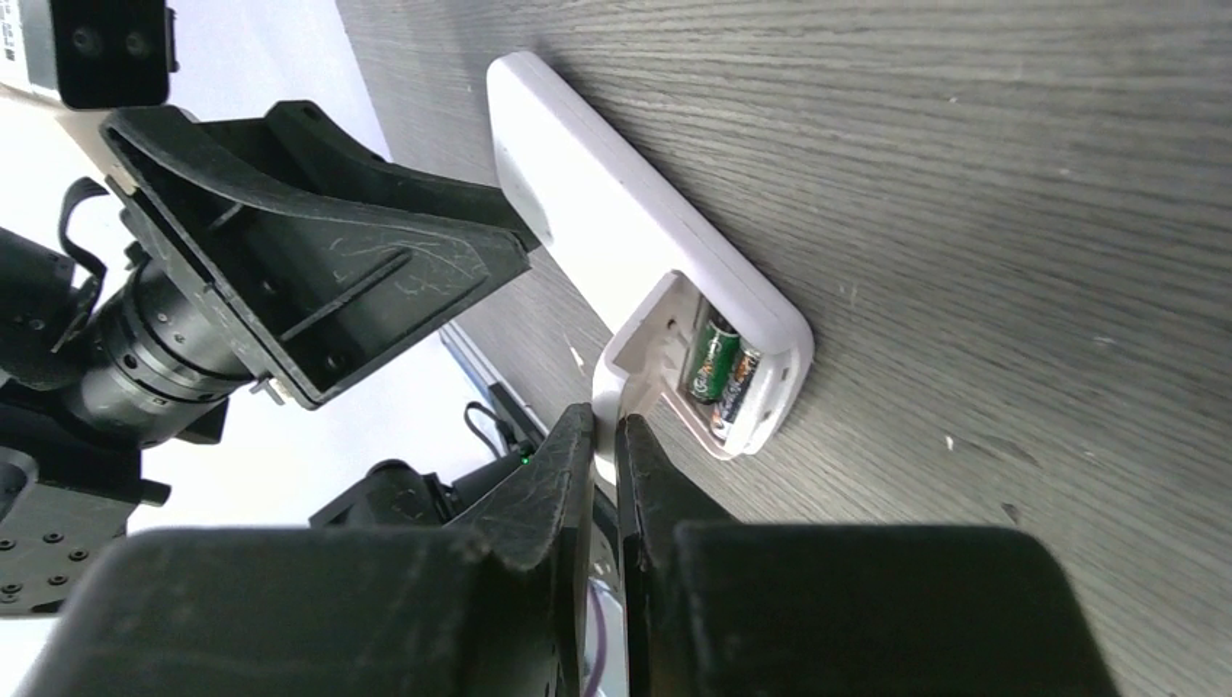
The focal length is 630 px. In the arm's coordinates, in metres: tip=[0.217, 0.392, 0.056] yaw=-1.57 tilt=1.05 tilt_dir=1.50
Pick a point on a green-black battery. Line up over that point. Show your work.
Green-black battery: pixel (716, 347)
Going straight down, the gripper lands at: (696, 380)
Gap right in the image ≈ 0.001 m
Gap up in the image ≈ 0.012 m
Image right, in the arm's axes = (cos(yaw), sin(yaw)) = (cos(-1.57), sin(-1.57)) = (0.001, -1.000)
Image up, in the arm's axes = (-sin(yaw), cos(yaw)) = (1.000, 0.001)
Move = gap right · image right + gap up · image up = 0.001 · (0.001, -1.000) + 0.012 · (1.000, 0.001) = (0.012, -0.001) m
Goal = tip + move = (0.217, 0.392) + (0.012, -0.001) = (0.229, 0.391) m
Length of the move = √(0.012² + (-0.001)²) = 0.012 m
Lined up to begin with (within 0.02 m)? 0.012 < 0.02, so yes
